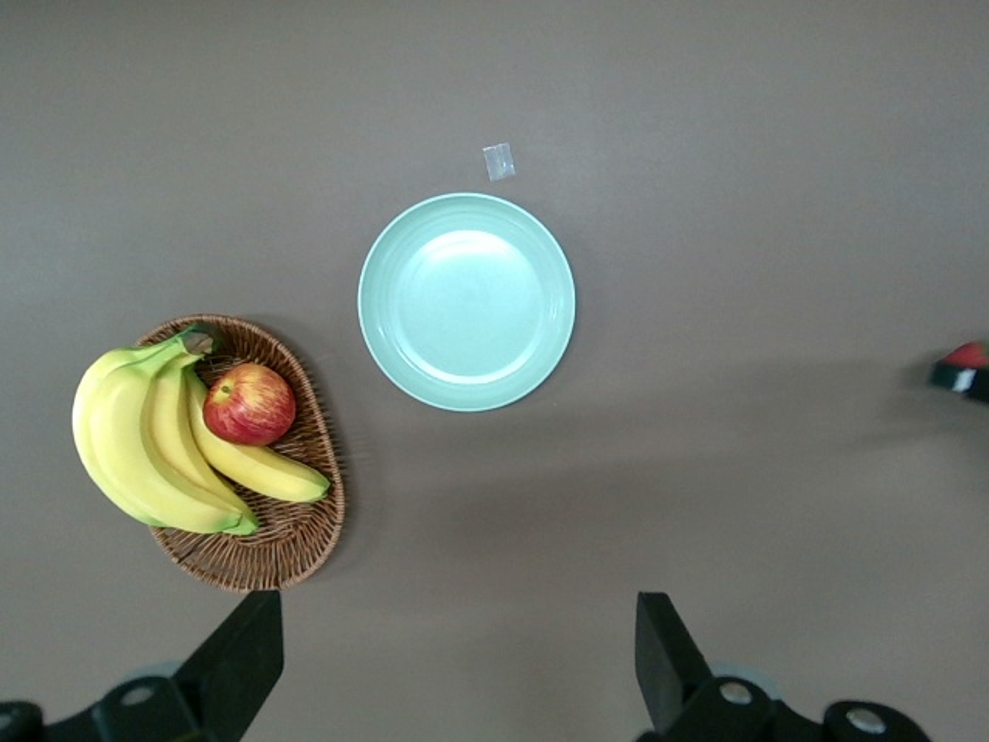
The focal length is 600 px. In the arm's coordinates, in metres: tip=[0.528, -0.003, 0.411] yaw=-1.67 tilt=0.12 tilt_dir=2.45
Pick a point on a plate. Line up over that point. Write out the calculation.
Plate: at (465, 292)
Going straight down, the gripper lands at: (516, 363)
Offset right in the image ~ -0.046 m
Offset up in the image ~ 0.066 m
Image right, in the arm's axes = (cos(yaw), sin(yaw)) = (cos(-1.67), sin(-1.67)) = (-0.099, -0.995)
Image up, in the arm's axes = (-sin(yaw), cos(yaw)) = (0.995, -0.099)
Move = offset right * image right + offset up * image up = -0.046 * (-0.099, -0.995) + 0.066 * (0.995, -0.099) = (0.070, 0.039) m
Target = tip + move = (0.528, -0.003) + (0.070, 0.039) = (0.598, 0.036) m
Length of the move = sqrt(0.070**2 + 0.039**2) = 0.080 m
Lined up to begin with (within 0.02 m)? 0.080 >= 0.02, so no
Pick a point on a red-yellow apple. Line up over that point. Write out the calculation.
Red-yellow apple: at (249, 408)
Going straight down, the gripper lands at: (516, 363)
Offset right in the image ~ -0.229 m
Offset up in the image ~ -0.026 m
Image right, in the arm's axes = (cos(yaw), sin(yaw)) = (cos(-1.67), sin(-1.67)) = (-0.099, -0.995)
Image up, in the arm's axes = (-sin(yaw), cos(yaw)) = (0.995, -0.099)
Move = offset right * image right + offset up * image up = -0.229 * (-0.099, -0.995) + (-0.026) * (0.995, -0.099) = (-0.003, 0.230) m
Target = tip + move = (0.528, -0.003) + (-0.003, 0.230) = (0.525, 0.227) m
Length of the move = sqrt((-0.003)**2 + 0.230**2) = 0.230 m
Lined up to begin with (within 0.02 m)? 0.230 >= 0.02, so no
